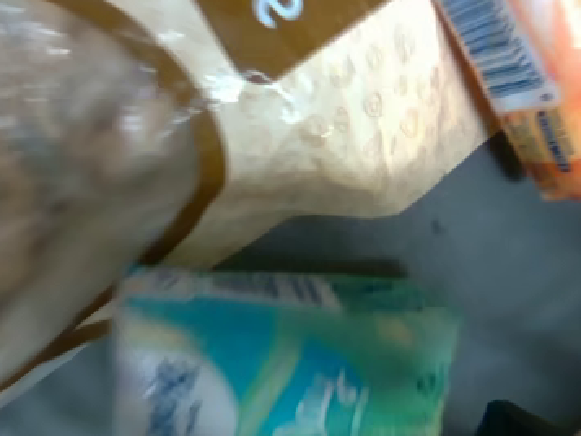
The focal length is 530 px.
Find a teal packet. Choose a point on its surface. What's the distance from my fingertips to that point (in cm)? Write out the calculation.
Where the fingertips would meet: at (213, 424), depth ≈ 9.5 cm
Teal packet: at (283, 366), depth ≈ 10.9 cm
Ahead = object depth − fingertip depth = 10.9 − 9.5 = 1.4 cm
Right of the fingertips ≈ 1.4 cm
Down from the fingertips ≈ -0.7 cm
Straight-line distance = √(ahead² + right² + down²) = √(1.4² + 1.4² + (-0.7)²) = 2.1 cm
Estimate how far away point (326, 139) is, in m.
0.108
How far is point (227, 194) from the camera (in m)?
0.112
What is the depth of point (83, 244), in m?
0.110
